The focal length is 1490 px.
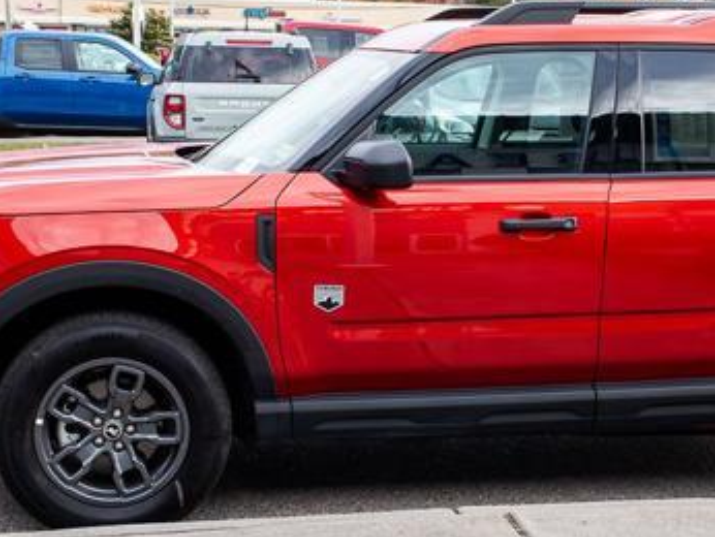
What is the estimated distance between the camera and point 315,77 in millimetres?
6258

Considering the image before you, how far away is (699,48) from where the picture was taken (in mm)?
5509

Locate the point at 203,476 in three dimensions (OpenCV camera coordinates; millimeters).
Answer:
(-529, 717, 5195)

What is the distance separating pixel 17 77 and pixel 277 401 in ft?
57.3

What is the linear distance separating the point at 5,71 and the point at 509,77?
17475 millimetres

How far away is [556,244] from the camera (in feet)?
17.2

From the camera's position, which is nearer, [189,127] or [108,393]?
[108,393]

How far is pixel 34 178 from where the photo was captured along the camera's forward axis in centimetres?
533

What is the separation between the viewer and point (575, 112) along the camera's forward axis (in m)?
5.43

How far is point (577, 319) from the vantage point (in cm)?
531

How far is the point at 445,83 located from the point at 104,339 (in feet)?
4.93

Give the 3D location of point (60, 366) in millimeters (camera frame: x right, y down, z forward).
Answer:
(-991, 329, 5074)

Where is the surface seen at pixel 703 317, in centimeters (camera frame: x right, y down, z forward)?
(127, 18, 542)

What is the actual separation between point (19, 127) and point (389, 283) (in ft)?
57.8

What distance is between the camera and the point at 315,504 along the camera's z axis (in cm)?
564

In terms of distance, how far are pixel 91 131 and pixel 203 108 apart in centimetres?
774

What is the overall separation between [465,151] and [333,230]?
0.58 metres

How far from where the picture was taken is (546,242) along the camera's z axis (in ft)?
17.2

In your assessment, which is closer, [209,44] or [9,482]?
[9,482]

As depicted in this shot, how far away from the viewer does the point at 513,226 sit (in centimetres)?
520

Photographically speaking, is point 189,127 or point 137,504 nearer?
point 137,504
